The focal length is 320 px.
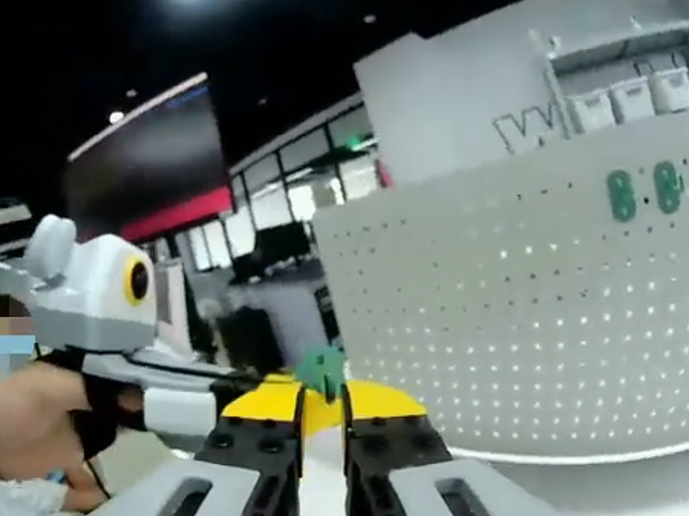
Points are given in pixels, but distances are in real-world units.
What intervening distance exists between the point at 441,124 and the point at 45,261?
2.879m

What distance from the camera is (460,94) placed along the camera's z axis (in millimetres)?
2519

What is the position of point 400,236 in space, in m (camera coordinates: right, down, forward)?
(0.063, -0.023, 0.360)

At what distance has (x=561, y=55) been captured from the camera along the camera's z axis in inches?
55.93

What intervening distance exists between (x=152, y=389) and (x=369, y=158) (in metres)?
3.966

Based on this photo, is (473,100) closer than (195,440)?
No

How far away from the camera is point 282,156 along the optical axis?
4.753 metres

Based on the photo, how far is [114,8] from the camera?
1.281 meters

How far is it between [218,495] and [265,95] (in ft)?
13.022

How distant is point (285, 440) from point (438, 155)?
285.1 cm

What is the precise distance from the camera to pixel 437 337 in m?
0.363

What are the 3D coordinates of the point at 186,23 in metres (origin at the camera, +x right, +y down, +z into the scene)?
(-1.211, -1.805, 1.806)

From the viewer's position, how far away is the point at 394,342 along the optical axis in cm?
40.4

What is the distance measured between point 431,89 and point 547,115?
1058 mm

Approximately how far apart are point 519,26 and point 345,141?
260.2 cm

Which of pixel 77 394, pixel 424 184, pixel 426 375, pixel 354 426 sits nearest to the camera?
pixel 354 426

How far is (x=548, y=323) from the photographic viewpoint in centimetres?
27.5

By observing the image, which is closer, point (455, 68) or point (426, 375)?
point (426, 375)

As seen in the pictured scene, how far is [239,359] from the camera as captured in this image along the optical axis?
258.8cm

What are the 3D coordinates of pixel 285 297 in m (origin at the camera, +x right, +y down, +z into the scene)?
(-0.456, 0.314, 2.495)

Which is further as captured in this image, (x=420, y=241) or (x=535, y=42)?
(x=535, y=42)

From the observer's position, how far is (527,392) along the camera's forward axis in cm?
30.2

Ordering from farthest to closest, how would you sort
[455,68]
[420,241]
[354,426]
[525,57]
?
[455,68]
[525,57]
[420,241]
[354,426]
